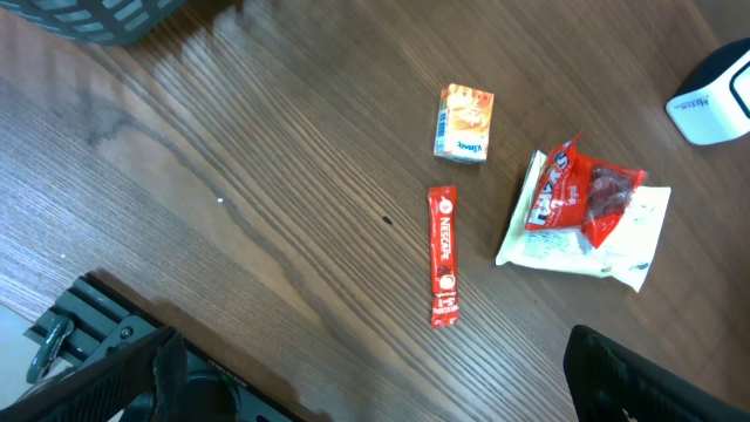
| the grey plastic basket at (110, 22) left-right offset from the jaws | Left: 0.190 metres. |
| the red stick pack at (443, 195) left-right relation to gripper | Right. |
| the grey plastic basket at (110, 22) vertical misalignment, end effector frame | Up: 0.075 metres. |
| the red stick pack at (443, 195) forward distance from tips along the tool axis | 0.308 metres. |
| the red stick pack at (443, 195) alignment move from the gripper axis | Right: 0.074 metres, down: 0.093 metres. |
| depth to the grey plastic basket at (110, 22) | 0.270 metres. |
